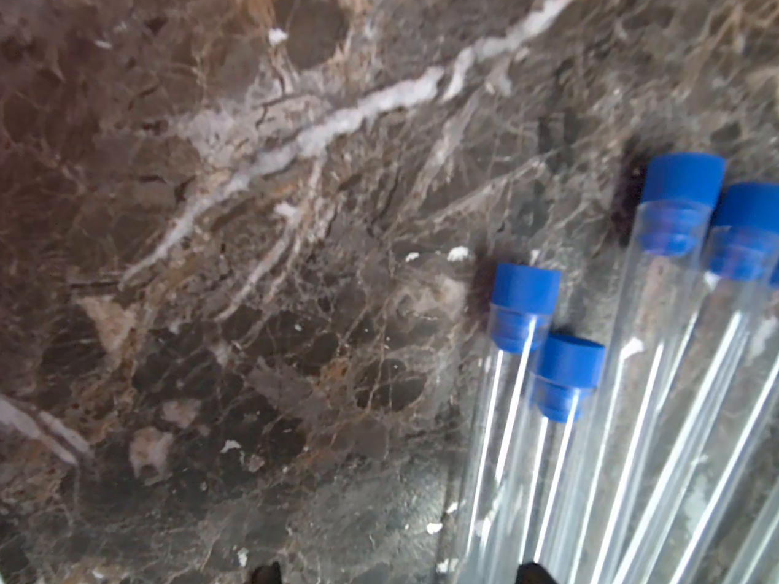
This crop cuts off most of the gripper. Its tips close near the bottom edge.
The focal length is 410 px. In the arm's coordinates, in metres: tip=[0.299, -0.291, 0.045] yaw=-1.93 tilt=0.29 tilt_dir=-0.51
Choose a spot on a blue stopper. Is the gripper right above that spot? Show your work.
Blue stopper: at (680, 181)
Where the gripper would land: (389, 510)
Error right in the image ≈ 0.066 m
Error up in the image ≈ 0.085 m
Image right, in the arm's axes = (cos(yaw), sin(yaw)) = (cos(-1.93), sin(-1.93)) = (-0.352, -0.936)
Image up, in the arm's axes = (-sin(yaw), cos(yaw)) = (0.936, -0.352)
Move = error right · image right + error up · image up = 0.066 · (-0.352, -0.936) + 0.085 · (0.936, -0.352) = (0.056, -0.092) m
Target = tip + move = (0.299, -0.291) + (0.056, -0.092) = (0.355, -0.383) m
Length of the move = √(0.056² + (-0.092)²) = 0.108 m
Lined up (within 0.02 m)? 0.108 ≥ 0.02, so no
